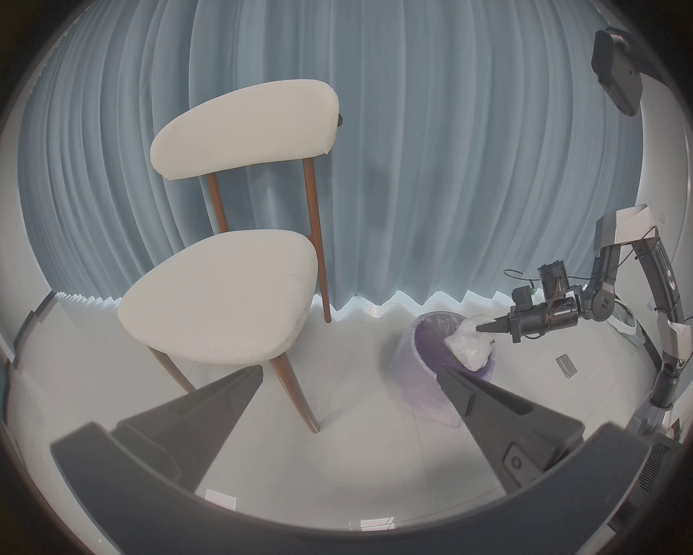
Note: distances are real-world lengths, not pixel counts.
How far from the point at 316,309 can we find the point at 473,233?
31.62 inches

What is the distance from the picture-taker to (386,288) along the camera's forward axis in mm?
818

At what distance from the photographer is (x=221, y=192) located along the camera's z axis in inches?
20.30

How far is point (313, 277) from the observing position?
0.385 m

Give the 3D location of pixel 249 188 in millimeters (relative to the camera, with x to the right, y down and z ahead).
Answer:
(-334, -308, 568)

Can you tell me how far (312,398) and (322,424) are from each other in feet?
0.318

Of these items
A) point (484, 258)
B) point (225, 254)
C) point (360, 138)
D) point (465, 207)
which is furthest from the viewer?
point (484, 258)

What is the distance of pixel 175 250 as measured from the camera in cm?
58.6

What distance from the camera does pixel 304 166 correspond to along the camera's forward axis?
0.453m

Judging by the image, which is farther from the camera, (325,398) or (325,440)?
(325,398)

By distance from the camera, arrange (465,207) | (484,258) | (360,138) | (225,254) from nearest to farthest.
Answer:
1. (225,254)
2. (360,138)
3. (465,207)
4. (484,258)

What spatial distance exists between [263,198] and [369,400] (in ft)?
2.512

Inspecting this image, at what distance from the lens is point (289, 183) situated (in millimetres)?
552

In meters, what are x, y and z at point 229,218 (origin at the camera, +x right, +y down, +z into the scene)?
(-0.420, -0.213, 0.592)

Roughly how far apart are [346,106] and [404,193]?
32.8 centimetres

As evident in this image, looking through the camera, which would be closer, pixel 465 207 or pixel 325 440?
pixel 325 440

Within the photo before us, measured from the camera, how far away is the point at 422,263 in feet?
2.531

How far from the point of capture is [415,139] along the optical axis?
1.606ft

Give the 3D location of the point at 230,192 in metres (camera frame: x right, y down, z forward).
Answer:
(-0.395, -0.291, 0.544)

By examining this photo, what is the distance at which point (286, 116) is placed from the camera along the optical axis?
30.9 cm

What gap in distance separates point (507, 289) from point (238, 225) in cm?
138.5

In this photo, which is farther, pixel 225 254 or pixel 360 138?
pixel 360 138

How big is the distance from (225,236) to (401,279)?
0.758 meters
